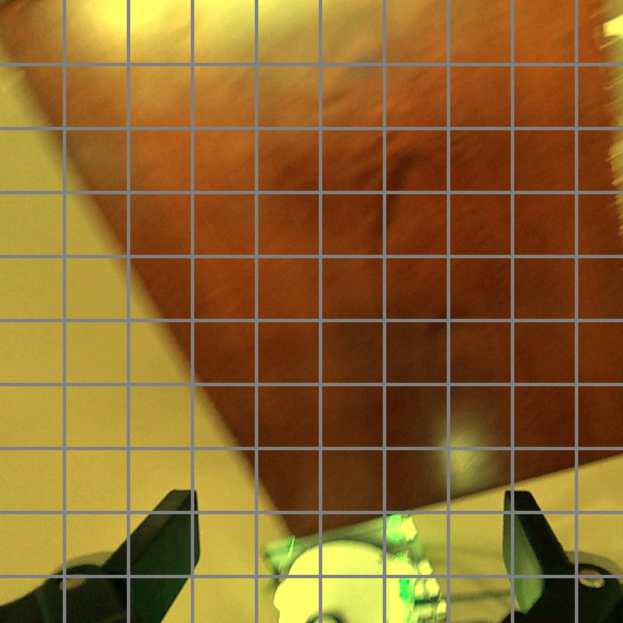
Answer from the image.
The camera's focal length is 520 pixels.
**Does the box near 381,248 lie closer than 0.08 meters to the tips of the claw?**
no

